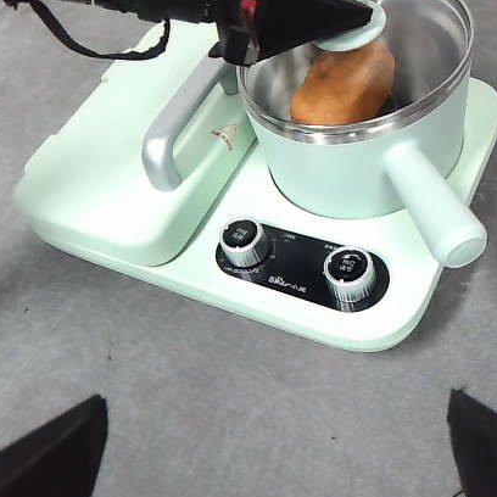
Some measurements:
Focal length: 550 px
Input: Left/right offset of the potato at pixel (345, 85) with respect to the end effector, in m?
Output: Centering the tool tip on the potato at pixel (345, 85) calls for a sideways translation of 0.047 m right.
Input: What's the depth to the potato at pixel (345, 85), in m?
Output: From where the picture was taken, the potato at pixel (345, 85) is about 0.372 m away.
